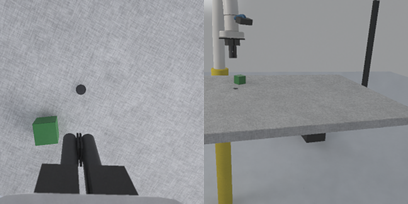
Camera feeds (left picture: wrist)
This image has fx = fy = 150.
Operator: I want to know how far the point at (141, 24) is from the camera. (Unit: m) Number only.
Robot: 0.267
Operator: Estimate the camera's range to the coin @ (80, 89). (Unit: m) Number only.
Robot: 0.258
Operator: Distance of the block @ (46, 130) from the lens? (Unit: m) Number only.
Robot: 0.220
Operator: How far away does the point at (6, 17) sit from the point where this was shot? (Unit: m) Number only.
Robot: 0.209
